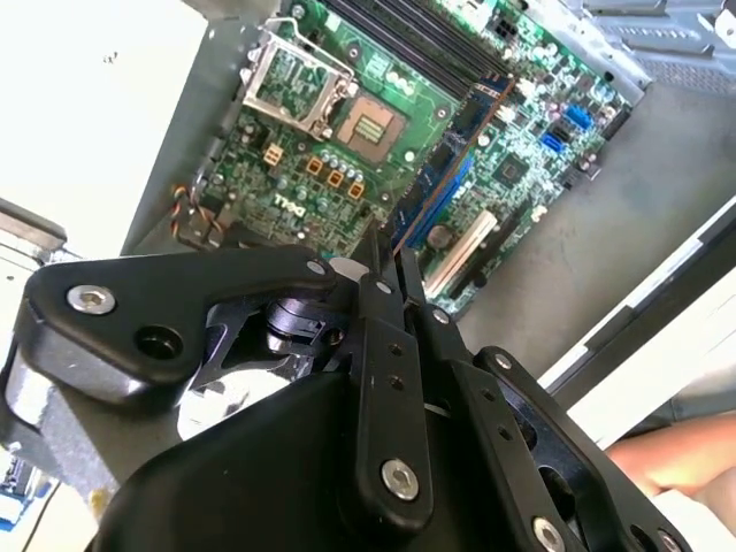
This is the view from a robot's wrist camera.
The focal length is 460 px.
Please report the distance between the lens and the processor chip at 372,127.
about 33.3 centimeters
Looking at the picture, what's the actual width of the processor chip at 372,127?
about 4.0 centimeters
